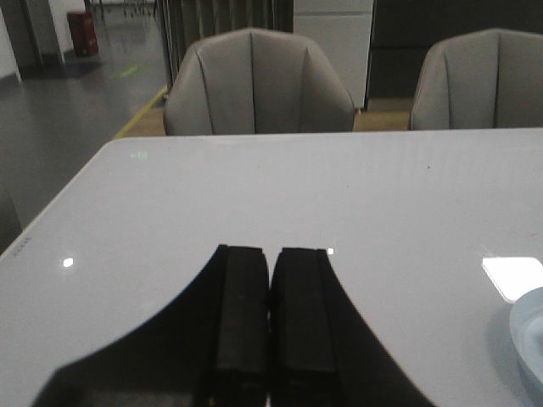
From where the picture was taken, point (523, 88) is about 1.02 m away.
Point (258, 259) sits 0.11 m from the camera.
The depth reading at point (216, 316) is 0.08 m.
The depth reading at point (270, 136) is 0.91 m.
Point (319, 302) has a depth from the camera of 0.09 m.
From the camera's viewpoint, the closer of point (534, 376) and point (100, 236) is point (534, 376).
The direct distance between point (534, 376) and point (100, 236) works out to 0.51 m.
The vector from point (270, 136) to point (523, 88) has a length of 0.63 m.
